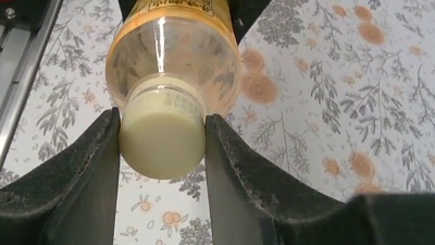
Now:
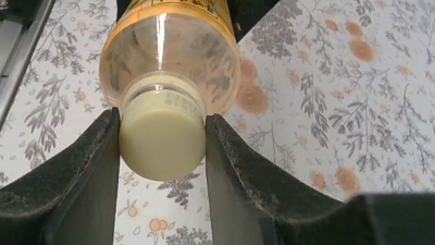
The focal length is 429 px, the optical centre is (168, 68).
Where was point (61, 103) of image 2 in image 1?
[71, 105]
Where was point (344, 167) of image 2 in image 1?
[357, 151]
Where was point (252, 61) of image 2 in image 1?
[259, 52]
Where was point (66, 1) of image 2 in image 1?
[72, 6]
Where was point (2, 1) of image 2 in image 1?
[10, 10]
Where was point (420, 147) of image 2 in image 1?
out of view
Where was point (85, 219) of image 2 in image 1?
on the gripper
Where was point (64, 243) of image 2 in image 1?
on the gripper
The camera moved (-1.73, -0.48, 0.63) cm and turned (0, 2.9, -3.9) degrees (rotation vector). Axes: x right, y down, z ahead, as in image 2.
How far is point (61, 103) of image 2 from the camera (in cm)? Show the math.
In image 1: (71, 105)
Lens distortion: small
Without the rotation = (71, 105) rotated by (0, -2.9, 3.9) degrees = (46, 98)
Disparity in x = 46 - 61 = -15 px
Pixels from centre = 46 - 168 = -122 px
Depth = (focal length * move right - pixels from centre * move ahead) / disparity = (429 * (-1.73) - (-122) * 0.63) / (-15) = (-742.17 - (-76.86)) / (-15) = -665.31 / (-15) = 44.4 cm
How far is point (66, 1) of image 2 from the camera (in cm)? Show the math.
In image 1: (72, 6)
Lens distortion: small
Without the rotation = (72, 6) rotated by (0, -2.9, 3.9) degrees = (53, -2)
Disparity in x = 53 - 66 = -13 px
Pixels from centre = 53 - 168 = -115 px
Depth = (focal length * move right - pixels from centre * move ahead) / disparity = (429 * (-1.73) - (-115) * 0.63) / (-13) = (-742.17 - (-72.45)) / (-13) = -669.72 / (-13) = 51.5 cm
